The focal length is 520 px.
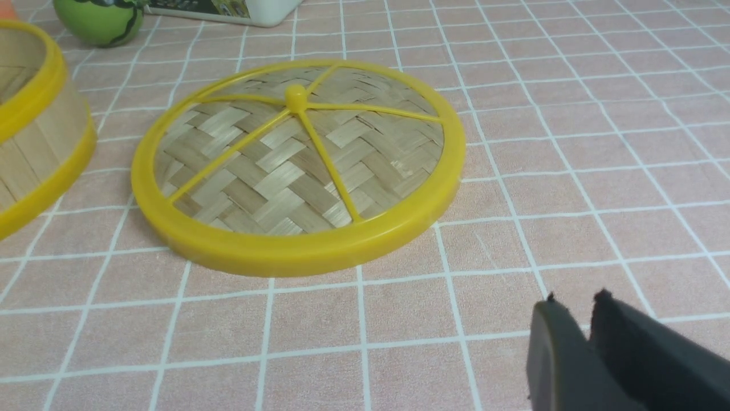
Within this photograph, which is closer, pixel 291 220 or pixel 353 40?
pixel 291 220

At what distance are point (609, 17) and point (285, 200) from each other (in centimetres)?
40.0

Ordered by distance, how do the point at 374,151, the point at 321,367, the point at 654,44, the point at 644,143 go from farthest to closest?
the point at 654,44
the point at 644,143
the point at 374,151
the point at 321,367

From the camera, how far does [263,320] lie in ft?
0.874

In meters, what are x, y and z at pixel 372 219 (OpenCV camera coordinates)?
(-0.002, 0.003, 0.289)

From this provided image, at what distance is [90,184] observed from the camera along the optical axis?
1.158ft

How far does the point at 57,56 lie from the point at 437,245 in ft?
0.935

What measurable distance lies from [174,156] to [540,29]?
0.359m

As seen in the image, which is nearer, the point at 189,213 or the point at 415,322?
the point at 415,322

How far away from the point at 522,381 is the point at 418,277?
2.99 inches

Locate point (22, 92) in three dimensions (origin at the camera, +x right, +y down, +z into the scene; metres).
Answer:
(-0.212, -0.074, 0.311)

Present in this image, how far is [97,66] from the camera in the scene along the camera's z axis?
0.476 metres

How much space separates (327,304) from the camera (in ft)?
0.892

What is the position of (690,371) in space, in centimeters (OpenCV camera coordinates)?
(5.0, 2.5, 8.3)

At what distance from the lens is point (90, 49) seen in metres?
0.506

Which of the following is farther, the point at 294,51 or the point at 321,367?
the point at 294,51

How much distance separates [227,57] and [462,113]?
230 millimetres

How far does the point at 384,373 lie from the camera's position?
241 millimetres

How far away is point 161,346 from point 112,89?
0.283 m

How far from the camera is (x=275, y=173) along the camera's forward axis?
0.308 m

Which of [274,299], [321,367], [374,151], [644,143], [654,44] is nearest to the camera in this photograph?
[321,367]

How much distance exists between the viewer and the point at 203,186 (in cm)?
31.1

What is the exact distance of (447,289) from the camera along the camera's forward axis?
276 millimetres
